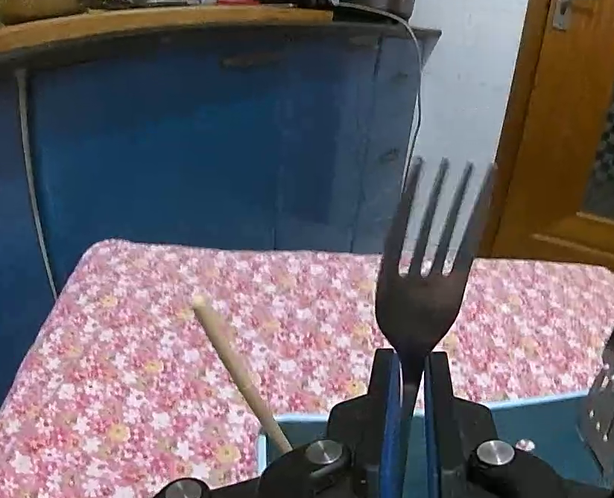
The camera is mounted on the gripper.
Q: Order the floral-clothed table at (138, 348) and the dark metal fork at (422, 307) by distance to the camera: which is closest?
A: dark metal fork
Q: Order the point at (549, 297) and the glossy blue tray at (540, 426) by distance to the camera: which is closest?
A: glossy blue tray at (540, 426)
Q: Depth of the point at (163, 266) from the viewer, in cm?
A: 40.8
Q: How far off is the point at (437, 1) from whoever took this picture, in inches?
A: 49.0
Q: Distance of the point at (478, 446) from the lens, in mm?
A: 77
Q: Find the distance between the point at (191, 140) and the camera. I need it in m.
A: 0.604
